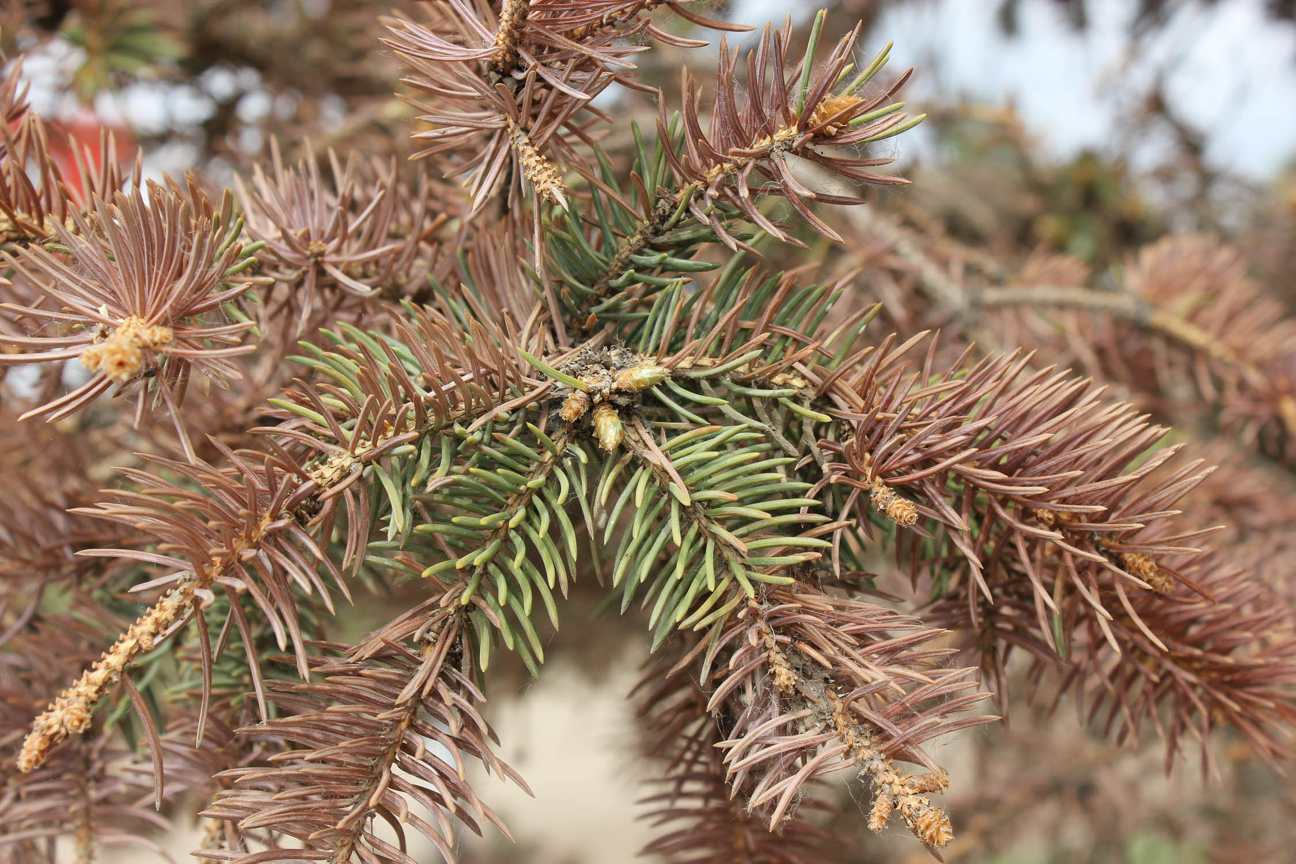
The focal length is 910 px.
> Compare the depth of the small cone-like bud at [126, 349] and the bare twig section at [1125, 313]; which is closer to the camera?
the small cone-like bud
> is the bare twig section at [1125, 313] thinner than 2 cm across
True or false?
true
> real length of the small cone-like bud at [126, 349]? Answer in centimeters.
approximately 1.3 cm
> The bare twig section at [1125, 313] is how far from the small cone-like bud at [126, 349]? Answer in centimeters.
approximately 28.4 cm
